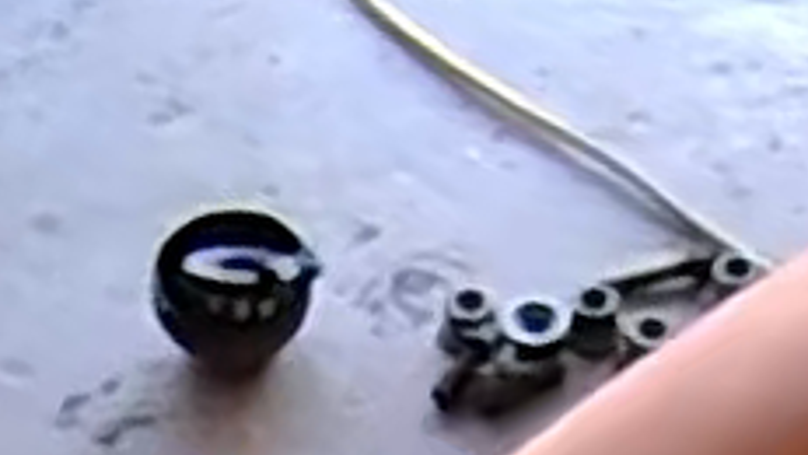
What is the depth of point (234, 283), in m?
0.890
